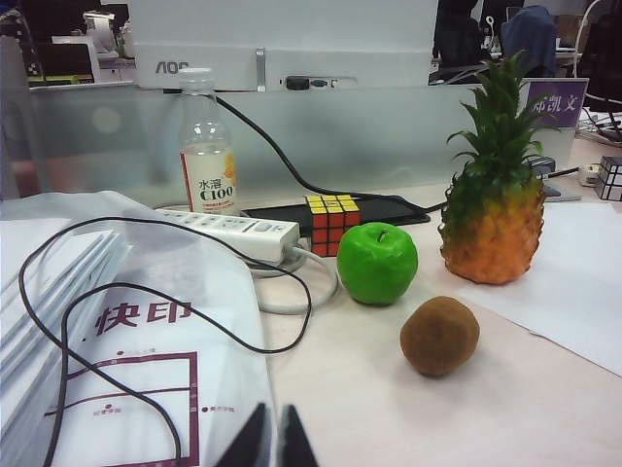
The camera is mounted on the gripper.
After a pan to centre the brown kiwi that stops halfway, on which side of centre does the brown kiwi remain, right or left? right
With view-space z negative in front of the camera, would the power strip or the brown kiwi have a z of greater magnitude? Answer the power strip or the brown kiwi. the power strip
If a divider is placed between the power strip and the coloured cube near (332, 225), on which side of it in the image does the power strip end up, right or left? left
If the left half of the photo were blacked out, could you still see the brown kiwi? yes
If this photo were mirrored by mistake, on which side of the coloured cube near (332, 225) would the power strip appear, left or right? right
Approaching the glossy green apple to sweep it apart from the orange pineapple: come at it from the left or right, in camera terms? right
